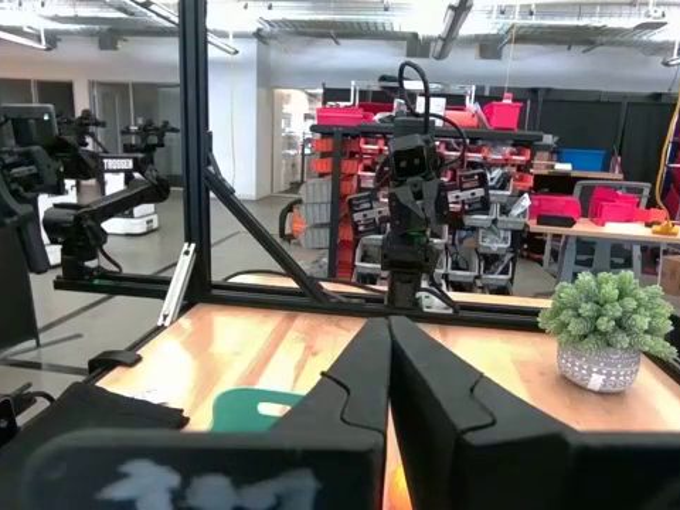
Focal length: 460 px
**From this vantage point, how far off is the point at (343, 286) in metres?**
Looks like 0.89 metres.

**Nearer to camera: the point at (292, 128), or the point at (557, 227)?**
It looks like the point at (557, 227) is nearer.

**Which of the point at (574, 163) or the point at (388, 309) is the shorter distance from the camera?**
I'd say the point at (388, 309).

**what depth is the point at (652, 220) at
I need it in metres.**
Somewhere near 2.41 metres.

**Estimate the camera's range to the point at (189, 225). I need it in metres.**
Roughly 0.78 metres from the viewpoint.

